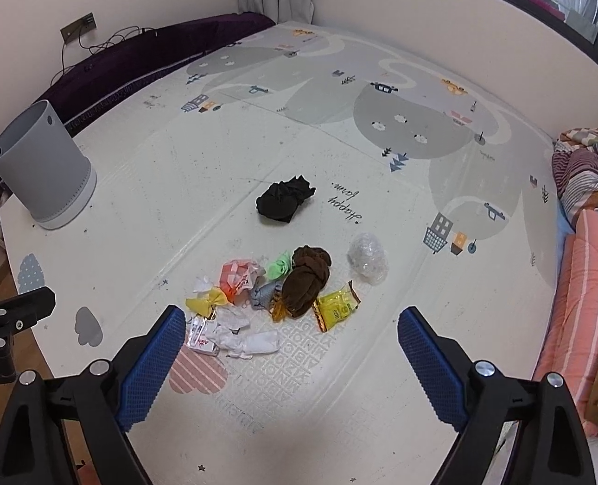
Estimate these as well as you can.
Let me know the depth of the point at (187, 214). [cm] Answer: 59.7 cm
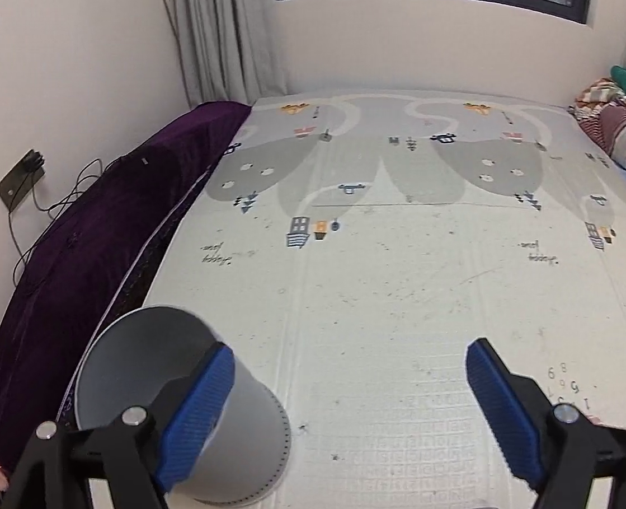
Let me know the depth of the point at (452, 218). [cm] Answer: 80.9 cm
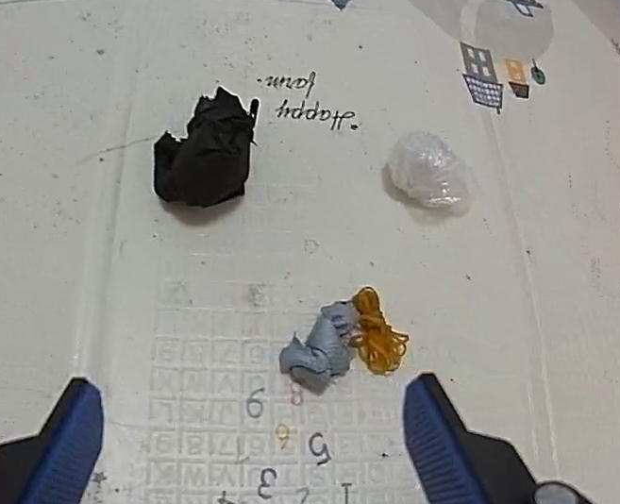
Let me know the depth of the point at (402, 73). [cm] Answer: 62.6 cm
